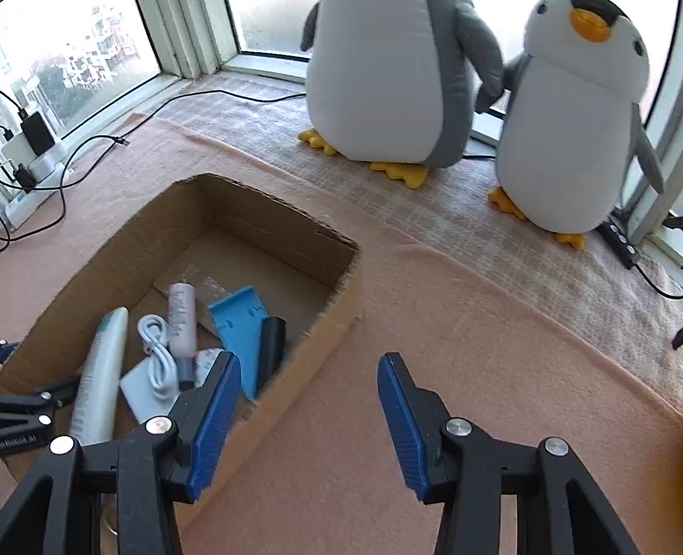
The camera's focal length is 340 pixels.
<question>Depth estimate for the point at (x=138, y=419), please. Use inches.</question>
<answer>The camera sees the point at (x=138, y=419) at a depth of 6.9 inches.</answer>
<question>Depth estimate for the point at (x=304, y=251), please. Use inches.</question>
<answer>The camera sees the point at (x=304, y=251) at a depth of 9.3 inches.</answer>
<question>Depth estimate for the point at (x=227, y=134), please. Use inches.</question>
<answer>The camera sees the point at (x=227, y=134) at a depth of 15.4 inches.</answer>
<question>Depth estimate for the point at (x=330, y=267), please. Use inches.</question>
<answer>The camera sees the point at (x=330, y=267) at a depth of 8.9 inches.</answer>
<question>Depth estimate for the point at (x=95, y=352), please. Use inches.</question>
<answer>The camera sees the point at (x=95, y=352) at a depth of 7.3 inches.</answer>
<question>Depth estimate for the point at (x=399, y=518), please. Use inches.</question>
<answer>The camera sees the point at (x=399, y=518) at a depth of 6.4 inches.</answer>
